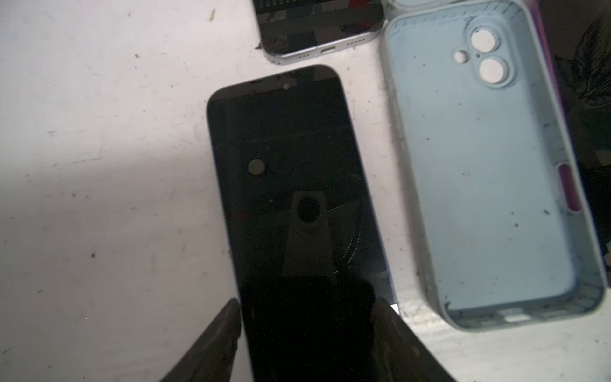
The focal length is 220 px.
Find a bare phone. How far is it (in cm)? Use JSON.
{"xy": [306, 29], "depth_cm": 11.9}
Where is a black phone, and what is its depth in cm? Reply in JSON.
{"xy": [312, 275], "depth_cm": 10.1}
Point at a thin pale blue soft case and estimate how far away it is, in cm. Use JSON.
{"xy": [503, 228], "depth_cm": 10.6}
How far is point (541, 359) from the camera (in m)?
0.099
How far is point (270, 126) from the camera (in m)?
0.110
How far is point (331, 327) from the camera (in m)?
0.097
